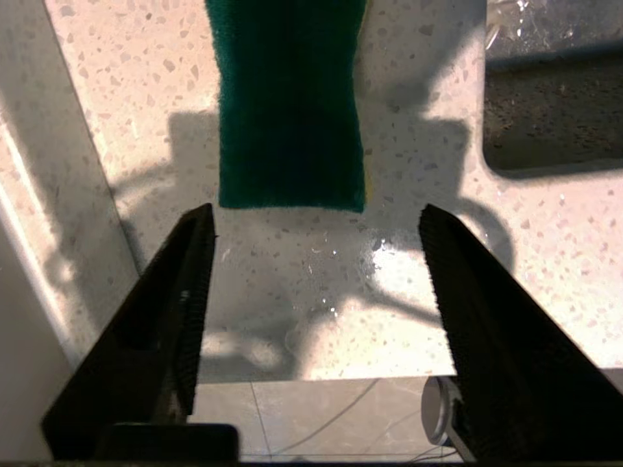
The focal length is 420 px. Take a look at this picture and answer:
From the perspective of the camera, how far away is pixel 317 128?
0.153 m

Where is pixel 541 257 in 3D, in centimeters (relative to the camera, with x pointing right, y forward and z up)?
(9.8, 18.8, -1.1)

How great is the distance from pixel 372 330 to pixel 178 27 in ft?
0.512

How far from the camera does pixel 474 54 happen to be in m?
0.161

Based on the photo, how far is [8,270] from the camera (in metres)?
0.146

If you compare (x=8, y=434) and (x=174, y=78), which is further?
(x=174, y=78)

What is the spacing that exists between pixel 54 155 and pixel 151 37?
60 millimetres

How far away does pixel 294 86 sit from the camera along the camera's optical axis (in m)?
0.149

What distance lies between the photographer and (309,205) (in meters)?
0.161

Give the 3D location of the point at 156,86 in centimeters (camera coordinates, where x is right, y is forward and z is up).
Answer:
(-6.4, 17.3, 6.1)

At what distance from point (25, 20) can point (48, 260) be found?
0.090 m

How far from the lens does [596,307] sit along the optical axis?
0.196m

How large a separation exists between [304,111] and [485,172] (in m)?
0.080

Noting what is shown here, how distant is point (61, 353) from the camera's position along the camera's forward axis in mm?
166

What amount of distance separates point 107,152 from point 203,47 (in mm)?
64

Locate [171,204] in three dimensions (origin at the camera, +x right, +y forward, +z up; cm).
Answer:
(-6.5, 19.3, 1.3)

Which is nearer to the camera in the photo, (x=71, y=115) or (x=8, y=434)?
(x=8, y=434)

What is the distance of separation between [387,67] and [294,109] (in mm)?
42

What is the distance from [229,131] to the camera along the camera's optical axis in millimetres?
154

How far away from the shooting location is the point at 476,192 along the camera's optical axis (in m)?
0.181
